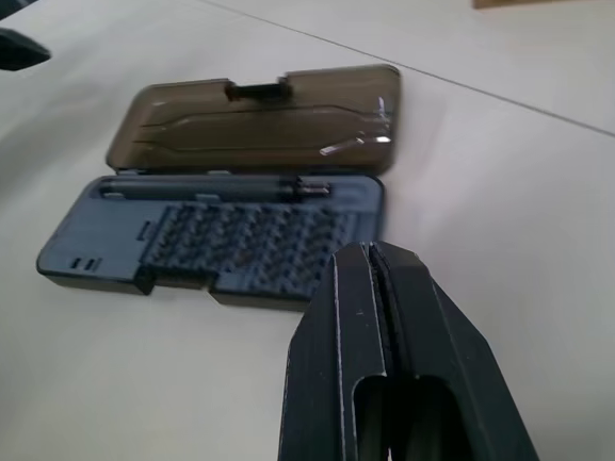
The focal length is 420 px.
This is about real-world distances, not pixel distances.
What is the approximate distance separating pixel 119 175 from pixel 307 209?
0.442ft

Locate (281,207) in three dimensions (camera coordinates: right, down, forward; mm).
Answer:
(-14, -12, 224)

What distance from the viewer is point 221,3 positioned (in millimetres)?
456

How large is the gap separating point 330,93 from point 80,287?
0.20 metres

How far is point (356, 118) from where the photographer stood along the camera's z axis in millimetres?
271

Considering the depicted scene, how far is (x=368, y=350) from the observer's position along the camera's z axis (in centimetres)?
6.0

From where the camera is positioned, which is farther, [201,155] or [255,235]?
[201,155]

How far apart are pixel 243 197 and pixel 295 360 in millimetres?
172

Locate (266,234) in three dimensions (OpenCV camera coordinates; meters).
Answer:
(-0.021, 0.002, 0.218)

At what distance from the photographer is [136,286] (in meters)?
0.23

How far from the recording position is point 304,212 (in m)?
0.22

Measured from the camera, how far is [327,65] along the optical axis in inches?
13.40

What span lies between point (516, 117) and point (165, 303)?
23.7 cm

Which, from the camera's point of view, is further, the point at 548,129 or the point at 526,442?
the point at 548,129

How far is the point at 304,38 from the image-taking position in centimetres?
37.2

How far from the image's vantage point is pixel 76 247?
25.2cm

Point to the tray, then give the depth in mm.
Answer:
[217, 237], 222 mm
